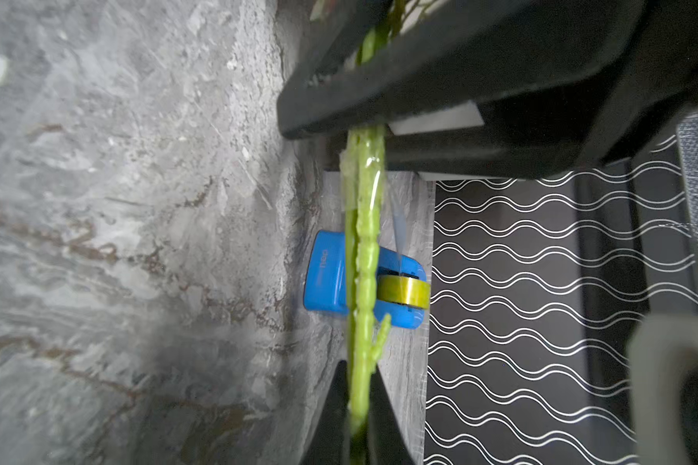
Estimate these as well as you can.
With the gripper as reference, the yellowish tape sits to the right.
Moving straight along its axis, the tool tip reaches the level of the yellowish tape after 0.09 m.
